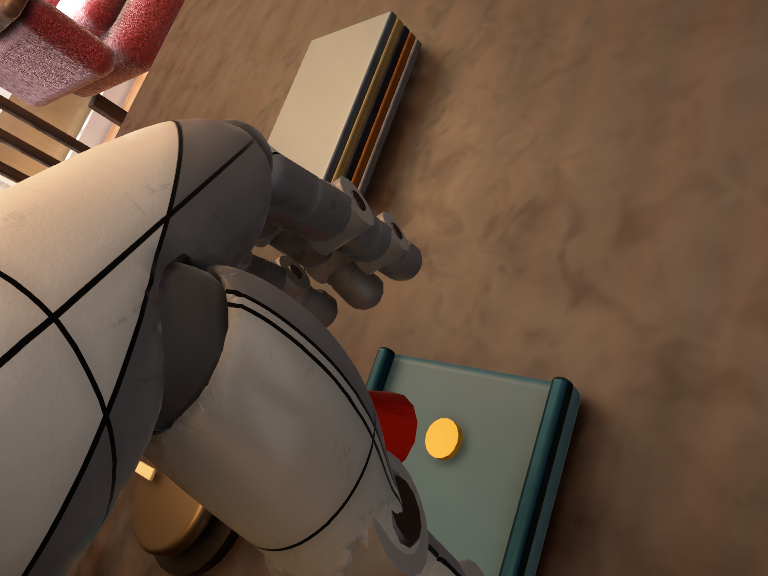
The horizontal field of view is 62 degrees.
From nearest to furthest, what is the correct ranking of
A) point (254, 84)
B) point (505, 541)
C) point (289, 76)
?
1. point (505, 541)
2. point (289, 76)
3. point (254, 84)

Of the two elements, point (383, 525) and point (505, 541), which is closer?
point (383, 525)

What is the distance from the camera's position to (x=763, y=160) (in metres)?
0.284

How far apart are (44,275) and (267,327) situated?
2.9 centimetres

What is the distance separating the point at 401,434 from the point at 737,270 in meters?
0.163

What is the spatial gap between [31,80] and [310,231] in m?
2.941

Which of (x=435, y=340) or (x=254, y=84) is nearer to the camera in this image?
(x=435, y=340)

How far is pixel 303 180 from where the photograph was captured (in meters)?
0.154

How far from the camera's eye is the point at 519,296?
0.341 meters

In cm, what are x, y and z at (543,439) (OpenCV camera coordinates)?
(6.8, 6.5, 27.2)

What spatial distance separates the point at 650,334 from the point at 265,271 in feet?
0.585

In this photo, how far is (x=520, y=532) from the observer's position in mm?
261

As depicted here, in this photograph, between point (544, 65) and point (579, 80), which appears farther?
point (544, 65)

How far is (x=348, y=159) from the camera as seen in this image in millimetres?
458

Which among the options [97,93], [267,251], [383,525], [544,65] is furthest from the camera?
[97,93]

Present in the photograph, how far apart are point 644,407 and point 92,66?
98.72 inches

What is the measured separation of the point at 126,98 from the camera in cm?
396.9

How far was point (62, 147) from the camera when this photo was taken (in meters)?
3.796

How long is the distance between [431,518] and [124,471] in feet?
0.831

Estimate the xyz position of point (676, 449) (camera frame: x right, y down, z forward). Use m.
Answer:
(0.119, 0.066, 0.257)

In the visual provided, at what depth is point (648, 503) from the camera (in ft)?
0.839

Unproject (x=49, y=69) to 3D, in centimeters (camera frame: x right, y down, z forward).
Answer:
(-128.5, -83.9, 243.6)

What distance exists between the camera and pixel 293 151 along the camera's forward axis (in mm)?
488
